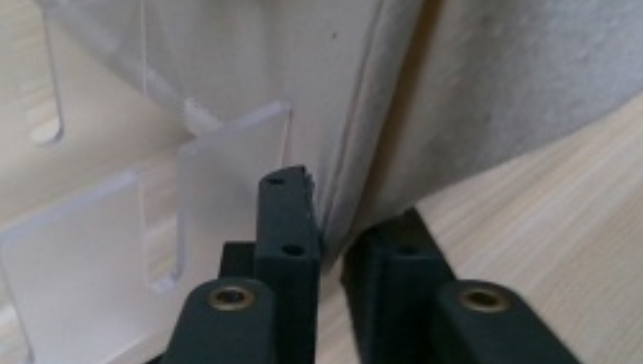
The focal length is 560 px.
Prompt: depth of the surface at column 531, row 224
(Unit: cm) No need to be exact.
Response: 21

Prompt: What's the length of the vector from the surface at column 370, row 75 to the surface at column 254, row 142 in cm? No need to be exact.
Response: 4

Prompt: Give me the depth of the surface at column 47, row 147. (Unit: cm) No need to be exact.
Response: 17

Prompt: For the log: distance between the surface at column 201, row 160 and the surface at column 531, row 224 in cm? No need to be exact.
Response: 14

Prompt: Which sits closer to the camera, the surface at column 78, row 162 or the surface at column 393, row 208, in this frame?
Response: surface at column 393, row 208

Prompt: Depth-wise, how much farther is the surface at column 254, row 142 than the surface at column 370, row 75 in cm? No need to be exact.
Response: 3

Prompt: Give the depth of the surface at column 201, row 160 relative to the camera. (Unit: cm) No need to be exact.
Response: 10

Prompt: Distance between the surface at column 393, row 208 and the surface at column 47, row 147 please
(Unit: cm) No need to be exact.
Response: 12

